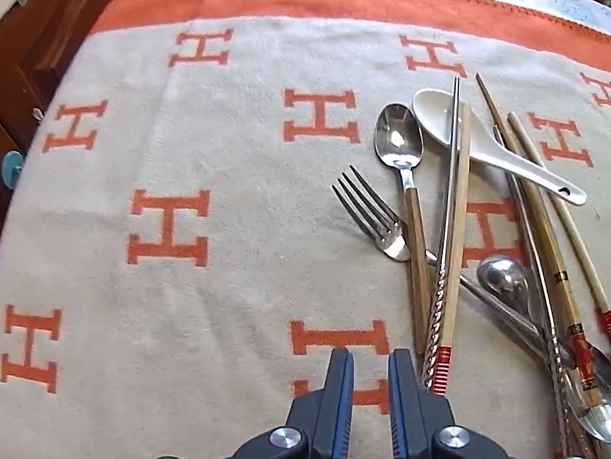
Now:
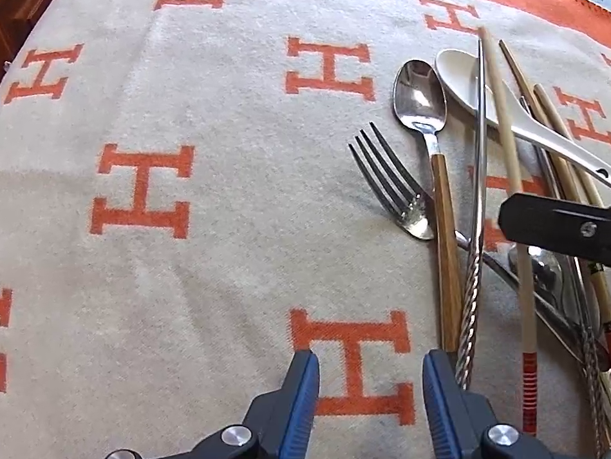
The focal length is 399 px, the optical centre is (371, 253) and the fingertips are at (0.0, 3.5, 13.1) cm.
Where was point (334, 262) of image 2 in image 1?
[325, 281]
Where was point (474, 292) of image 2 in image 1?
[440, 304]
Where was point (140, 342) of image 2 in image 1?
[170, 348]
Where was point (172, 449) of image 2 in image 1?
[195, 432]
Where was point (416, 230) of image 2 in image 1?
[394, 253]
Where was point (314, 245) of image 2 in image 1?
[308, 268]
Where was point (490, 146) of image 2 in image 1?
[462, 175]
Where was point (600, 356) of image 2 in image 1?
[565, 355]
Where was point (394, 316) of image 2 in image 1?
[375, 325]
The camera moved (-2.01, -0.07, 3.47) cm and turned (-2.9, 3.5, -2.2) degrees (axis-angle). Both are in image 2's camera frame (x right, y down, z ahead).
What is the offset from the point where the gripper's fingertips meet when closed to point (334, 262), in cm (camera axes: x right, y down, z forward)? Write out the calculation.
In image 1: (325, 281)
Lens distortion: small
Corrected for the turn = (325, 281) rotated by (2.9, -3.5, 2.2) degrees = (300, 259)
Disparity in x = 300 - 334 = -34 px
Pixels from centre = 300 - 371 = -71 px
Depth = (focal length × move right - pixels from centre × move ahead) / disparity = (399 × (-2.01) - (-71) × 3.47) / (-34) = (-801.99 - (-246.37)) / (-34) = -555.62 / (-34) = 16.3 cm
Right of the camera = (x - centre x) × depth / focal length = (334 - 371) × 16.3 / 399 = -1.5 cm
Down from the camera = (y - centre y) × depth / focal length = (262 - 253) × 16.3 / 399 = 0.4 cm
From the fingertips = (right, down, depth) - fingertips = (-1.5, 0.4, 16.3) - (0.0, 3.5, 13.1) = (-1.5, -3.1, 3.2) cm
If I closed now, would that point be between the fingertips? no
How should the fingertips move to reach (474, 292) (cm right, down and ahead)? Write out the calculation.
In image 1: (440, 304)
Lens distortion: small
Corrected for the turn = (440, 304) rotated by (2.9, -3.5, 2.2) degrees = (413, 285)
Disparity in x = 413 - 474 = -61 px
Pixels from centre = 413 - 371 = 42 px
Depth = (focal length × move right - pixels from centre × move ahead) / disparity = (399 × (-2.01) - 42 × 3.47) / (-61) = (-801.99 - 145.74) / (-61) = -947.73 / (-61) = 15.5 cm
Right of the camera = (x - centre x) × depth / focal length = (474 - 371) × 15.5 / 399 = 4.0 cm
Down from the camera = (y - centre y) × depth / focal length = (292 - 253) × 15.5 / 399 = 1.5 cm
From the fingertips = (right, down, depth) - fingertips = (4.0, 1.5, 15.5) - (0.0, 3.5, 13.1) = (4.0, -2.0, 2.4) cm
If I closed now, would that point be between the fingertips? no
